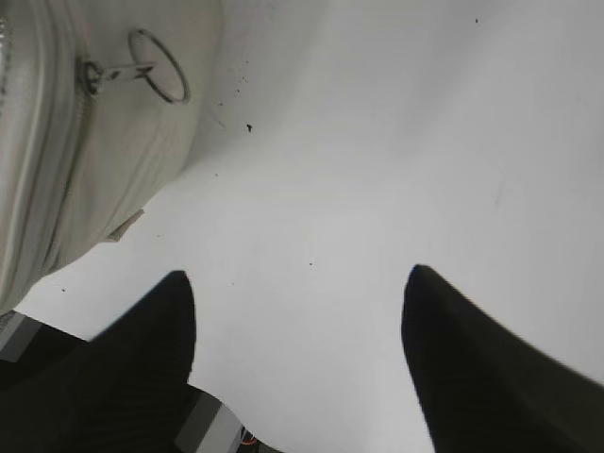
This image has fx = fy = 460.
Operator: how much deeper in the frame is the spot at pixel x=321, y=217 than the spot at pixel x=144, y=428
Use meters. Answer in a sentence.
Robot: The spot at pixel x=321, y=217 sits deeper in the scene than the spot at pixel x=144, y=428, by 0.185 meters.
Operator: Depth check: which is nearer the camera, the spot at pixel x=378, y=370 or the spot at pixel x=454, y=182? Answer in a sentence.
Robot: Checking the spot at pixel x=378, y=370 against the spot at pixel x=454, y=182, the one with less depth is the spot at pixel x=454, y=182.
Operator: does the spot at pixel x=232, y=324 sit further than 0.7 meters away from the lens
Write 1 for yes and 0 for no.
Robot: 0
